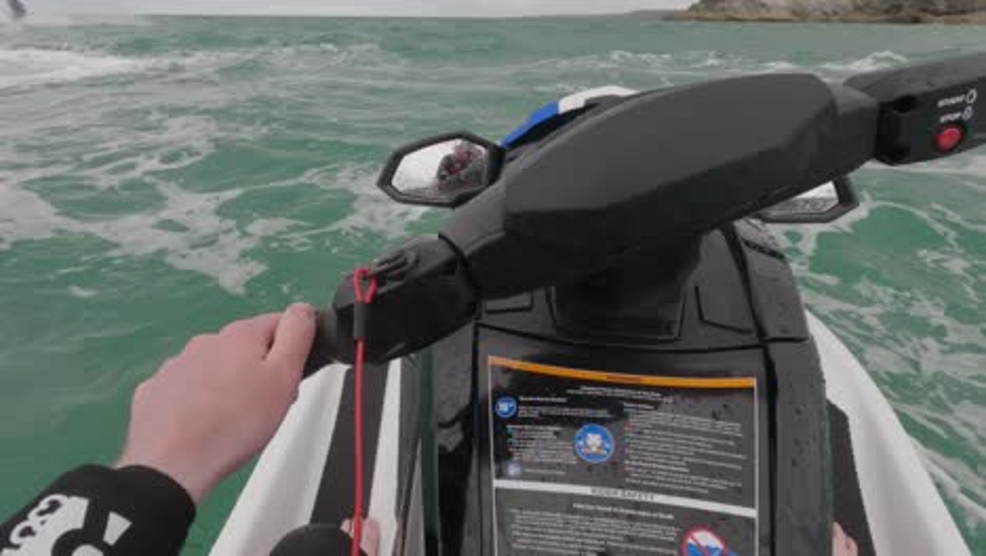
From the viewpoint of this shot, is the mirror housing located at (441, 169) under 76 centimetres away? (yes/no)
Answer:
No
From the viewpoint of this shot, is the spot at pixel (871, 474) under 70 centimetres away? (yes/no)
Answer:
No
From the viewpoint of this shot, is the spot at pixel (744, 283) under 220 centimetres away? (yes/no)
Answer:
Yes
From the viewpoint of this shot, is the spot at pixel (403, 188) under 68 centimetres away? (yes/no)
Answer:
No
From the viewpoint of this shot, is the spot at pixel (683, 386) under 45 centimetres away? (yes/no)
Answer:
No
